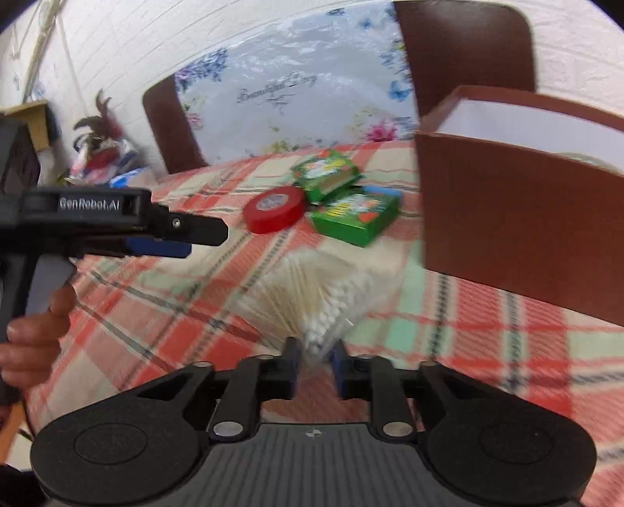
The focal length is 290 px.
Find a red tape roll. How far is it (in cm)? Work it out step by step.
Location: (275, 209)
Opposite edges: (243, 222), (305, 198)
Apparent span = sqrt((305 - 243)^2 + (222 - 198)^2) = 66 px
Actual span: about 6.8 cm
Distance from the camera = focal length * actual span / apparent span = 290 * 6.8 / 66 = 29.9 cm
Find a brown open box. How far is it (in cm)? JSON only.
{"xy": [519, 230], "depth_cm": 13.3}
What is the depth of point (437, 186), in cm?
15.1
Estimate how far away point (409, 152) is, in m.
0.353
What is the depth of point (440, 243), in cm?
17.9
